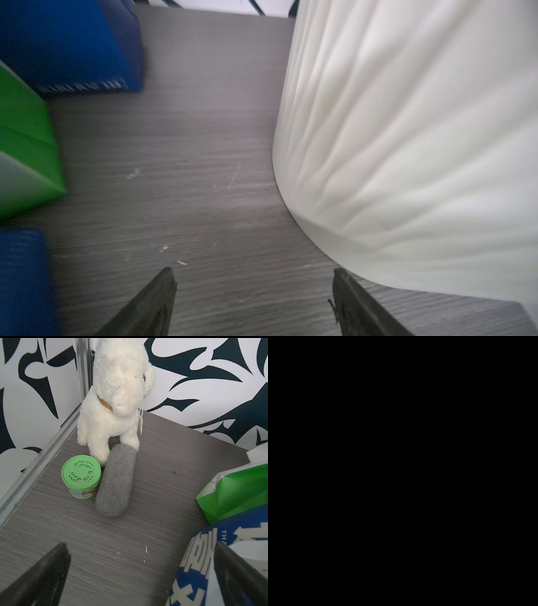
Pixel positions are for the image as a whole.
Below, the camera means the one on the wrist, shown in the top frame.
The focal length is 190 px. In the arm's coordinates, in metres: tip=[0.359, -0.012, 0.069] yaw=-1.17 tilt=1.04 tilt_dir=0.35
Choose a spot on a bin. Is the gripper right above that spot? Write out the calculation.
Bin: pixel (407, 144)
Spot straight below the gripper: (253, 283)
Offset right in the image ≈ 0.049 m
Offset up in the image ≈ 0.036 m
Image right, in the arm's axes = (cos(yaw), sin(yaw)) = (cos(-1.17), sin(-1.17)) = (0.390, -0.921)
Image up, in the arm's axes = (-sin(yaw), cos(yaw)) = (0.921, 0.390)
Move = offset right × image right + offset up × image up = 0.049 × (0.390, -0.921) + 0.036 × (0.921, 0.390) = (0.052, -0.031) m
New position = tip + move = (0.359, -0.012) + (0.052, -0.031) = (0.411, -0.043) m
Distance to move = √(0.052² + (-0.031)²) = 0.061 m
Lined up (within 0.02 m)? 0.061 ≥ 0.02, so no
